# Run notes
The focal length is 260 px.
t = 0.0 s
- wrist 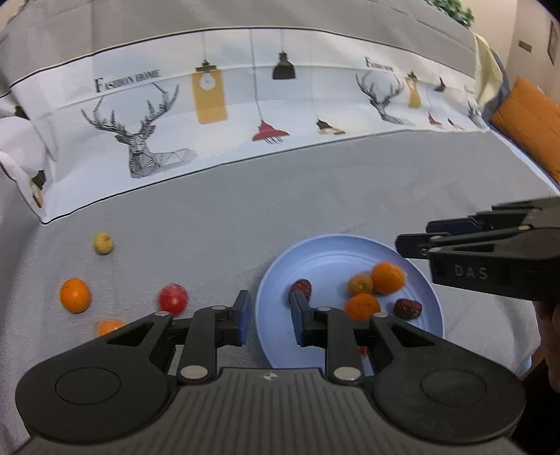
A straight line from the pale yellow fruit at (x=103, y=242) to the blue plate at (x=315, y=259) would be 261 mm long.
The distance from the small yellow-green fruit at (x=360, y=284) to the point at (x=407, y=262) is 75 mm.
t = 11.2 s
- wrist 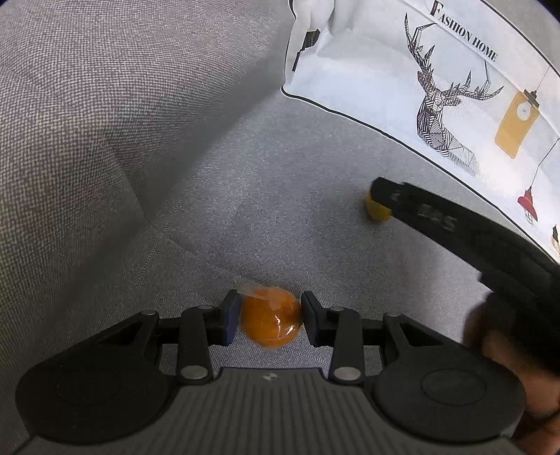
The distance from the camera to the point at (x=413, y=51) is 254 mm.
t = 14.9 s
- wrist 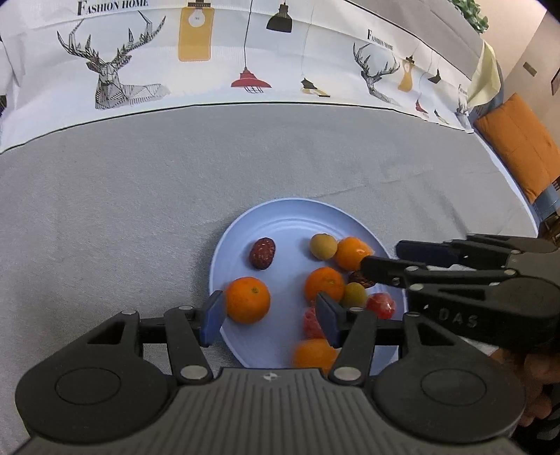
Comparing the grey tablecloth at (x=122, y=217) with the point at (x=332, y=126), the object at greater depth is the point at (x=332, y=126).
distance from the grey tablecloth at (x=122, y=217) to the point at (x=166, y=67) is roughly 305 mm
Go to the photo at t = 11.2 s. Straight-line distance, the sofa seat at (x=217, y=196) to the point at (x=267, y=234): 50 mm.
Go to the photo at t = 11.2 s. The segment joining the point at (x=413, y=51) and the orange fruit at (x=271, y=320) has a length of 376 mm.
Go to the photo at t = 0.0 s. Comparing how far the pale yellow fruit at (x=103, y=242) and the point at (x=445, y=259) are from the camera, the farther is the pale yellow fruit at (x=103, y=242).
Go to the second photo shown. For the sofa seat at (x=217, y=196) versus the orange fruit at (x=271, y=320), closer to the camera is the orange fruit.
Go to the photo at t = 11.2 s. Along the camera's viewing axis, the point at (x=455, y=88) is 270 mm out.
